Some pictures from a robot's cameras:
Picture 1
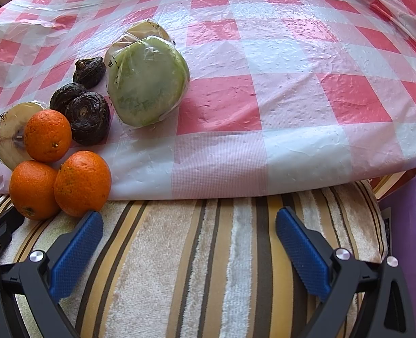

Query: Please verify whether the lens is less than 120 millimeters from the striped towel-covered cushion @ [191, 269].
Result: Yes.
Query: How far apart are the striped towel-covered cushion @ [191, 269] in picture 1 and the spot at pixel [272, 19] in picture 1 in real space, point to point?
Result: Roughly 256 millimeters.
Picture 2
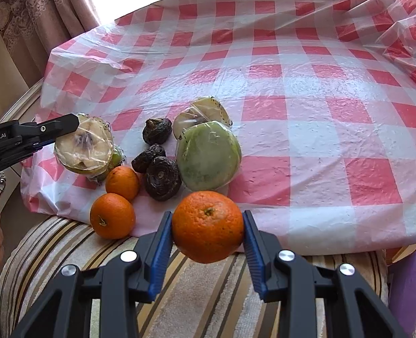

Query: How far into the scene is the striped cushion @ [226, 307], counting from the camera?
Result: Roughly 111 millimeters.
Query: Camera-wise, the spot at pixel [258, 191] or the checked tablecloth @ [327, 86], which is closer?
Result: The spot at pixel [258, 191].
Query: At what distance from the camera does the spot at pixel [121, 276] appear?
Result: Roughly 64 millimeters.
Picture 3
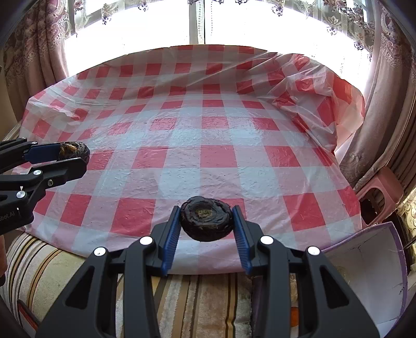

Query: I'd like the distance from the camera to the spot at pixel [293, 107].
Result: Roughly 345 millimeters.
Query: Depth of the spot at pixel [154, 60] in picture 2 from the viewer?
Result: Roughly 484 millimeters.
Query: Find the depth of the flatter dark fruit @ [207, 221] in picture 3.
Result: Roughly 103 millimeters.
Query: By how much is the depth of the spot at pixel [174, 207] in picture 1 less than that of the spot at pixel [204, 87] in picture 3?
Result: 374 millimeters.
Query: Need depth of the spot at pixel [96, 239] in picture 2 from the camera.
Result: Roughly 180 millimeters.
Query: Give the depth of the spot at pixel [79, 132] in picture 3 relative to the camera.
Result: Roughly 349 millimeters.
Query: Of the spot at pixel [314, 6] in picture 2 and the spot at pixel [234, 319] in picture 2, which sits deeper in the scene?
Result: The spot at pixel [314, 6] in picture 2.
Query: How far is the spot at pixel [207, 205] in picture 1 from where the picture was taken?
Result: Roughly 117 millimeters.
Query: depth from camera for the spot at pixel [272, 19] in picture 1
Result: Roughly 191 millimeters.
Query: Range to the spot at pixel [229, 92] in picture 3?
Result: Roughly 483 millimeters.
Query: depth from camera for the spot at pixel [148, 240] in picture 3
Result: Roughly 77 millimeters.
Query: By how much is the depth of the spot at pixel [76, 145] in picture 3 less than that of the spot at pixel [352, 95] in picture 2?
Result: 120 millimeters.
